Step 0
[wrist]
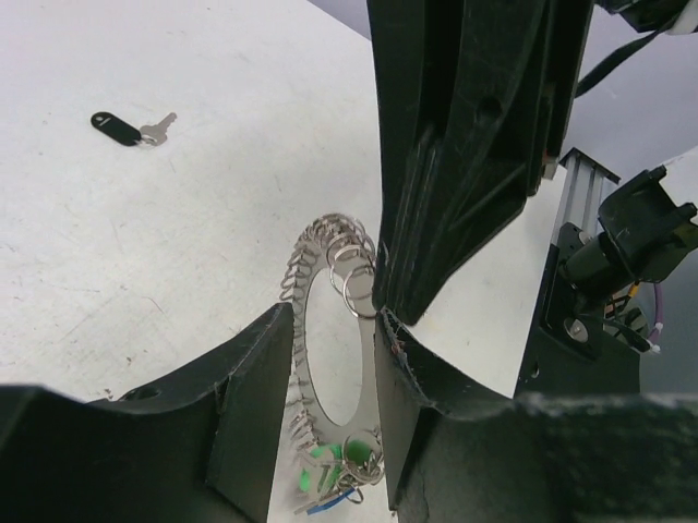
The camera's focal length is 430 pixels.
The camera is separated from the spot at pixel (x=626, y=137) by 0.655 m.
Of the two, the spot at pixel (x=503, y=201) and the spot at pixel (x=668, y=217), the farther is the spot at pixel (x=668, y=217).
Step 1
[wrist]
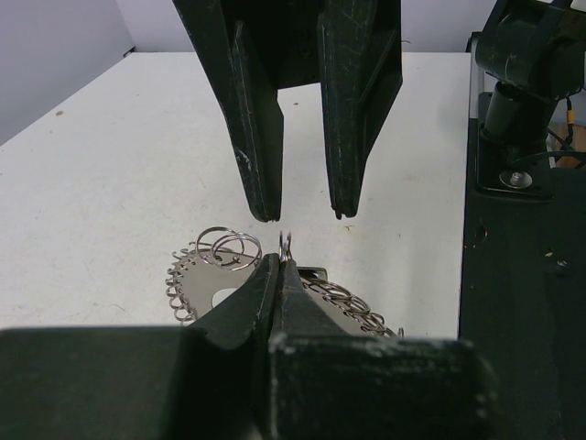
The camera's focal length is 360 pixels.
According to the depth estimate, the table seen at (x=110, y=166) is 0.498 m from the camera.
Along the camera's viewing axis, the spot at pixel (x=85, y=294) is 0.349 m out.
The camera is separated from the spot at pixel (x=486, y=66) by 0.358 m.
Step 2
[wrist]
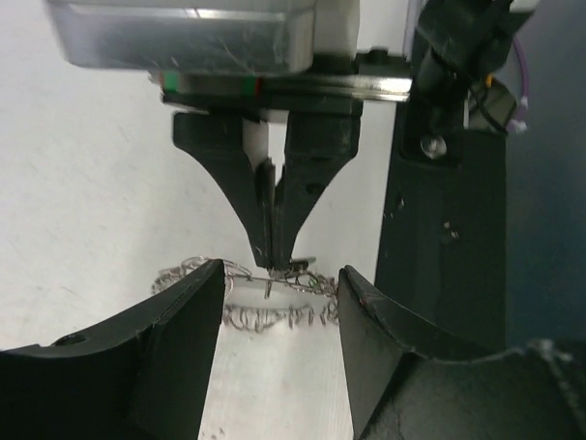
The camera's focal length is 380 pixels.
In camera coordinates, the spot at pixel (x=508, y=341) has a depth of 0.366 m.
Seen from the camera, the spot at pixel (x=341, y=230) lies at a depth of 0.398 m.
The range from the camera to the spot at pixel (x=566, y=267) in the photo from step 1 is 0.297 m.
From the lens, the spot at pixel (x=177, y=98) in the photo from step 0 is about 0.452 m away.
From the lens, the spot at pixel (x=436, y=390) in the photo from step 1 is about 0.030 m away.
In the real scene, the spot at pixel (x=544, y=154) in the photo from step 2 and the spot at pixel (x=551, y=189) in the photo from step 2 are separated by 0.046 m, point to point.
